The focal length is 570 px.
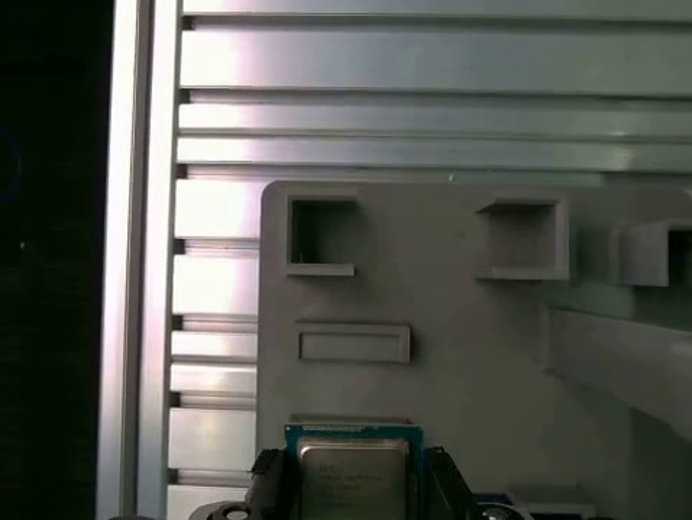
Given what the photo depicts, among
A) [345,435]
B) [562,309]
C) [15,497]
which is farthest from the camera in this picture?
[15,497]

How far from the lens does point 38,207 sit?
1159 mm

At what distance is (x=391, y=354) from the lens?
281 mm

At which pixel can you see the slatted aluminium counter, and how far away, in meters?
(437, 51), 0.300 meters

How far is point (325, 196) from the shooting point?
0.842 ft

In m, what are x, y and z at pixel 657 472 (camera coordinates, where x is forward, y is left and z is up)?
(0.290, -0.155, -0.106)

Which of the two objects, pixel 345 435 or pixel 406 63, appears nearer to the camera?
pixel 345 435

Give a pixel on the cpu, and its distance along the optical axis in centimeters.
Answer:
(353, 507), 14.8 centimeters

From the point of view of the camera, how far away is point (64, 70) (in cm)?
116.3

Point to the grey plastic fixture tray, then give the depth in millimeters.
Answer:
(466, 326), 290 millimeters

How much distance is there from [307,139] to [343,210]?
44 millimetres

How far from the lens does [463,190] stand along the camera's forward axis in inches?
11.46

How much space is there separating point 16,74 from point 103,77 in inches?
7.51

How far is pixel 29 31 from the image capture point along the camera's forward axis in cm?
116.5

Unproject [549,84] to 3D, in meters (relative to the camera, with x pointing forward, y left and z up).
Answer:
(0.299, -0.106, 0.091)

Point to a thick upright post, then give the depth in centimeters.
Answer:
[669, 377], 16.7 centimeters

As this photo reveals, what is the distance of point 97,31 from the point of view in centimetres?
116.2

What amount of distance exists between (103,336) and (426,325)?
168mm

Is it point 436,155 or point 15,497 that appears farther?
point 15,497

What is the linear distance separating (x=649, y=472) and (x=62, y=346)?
1.131 meters

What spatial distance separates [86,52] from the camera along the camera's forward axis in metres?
1.162
